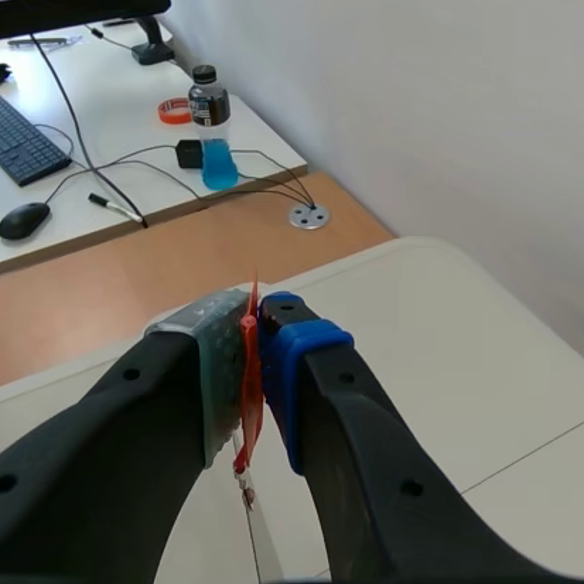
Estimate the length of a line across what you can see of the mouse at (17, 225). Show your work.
True span ≈ 8.8 cm
Endpoints: (5, 238), (40, 203)
Span in pixels = √((40 − 5)² + (238 − 203)²) = 49 px
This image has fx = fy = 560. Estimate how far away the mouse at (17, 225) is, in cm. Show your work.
Depth = focal length × true span ÷ span in pixels = 560 × 8.8 ÷ 49 = 100.6 cm
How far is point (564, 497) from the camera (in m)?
0.408
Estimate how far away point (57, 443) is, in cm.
7.0
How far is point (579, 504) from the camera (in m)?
0.403
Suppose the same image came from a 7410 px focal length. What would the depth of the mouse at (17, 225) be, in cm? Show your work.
Depth = focal length × true span ÷ span in pixels = 7410 × 8.8 ÷ 49 = 1330.8 cm
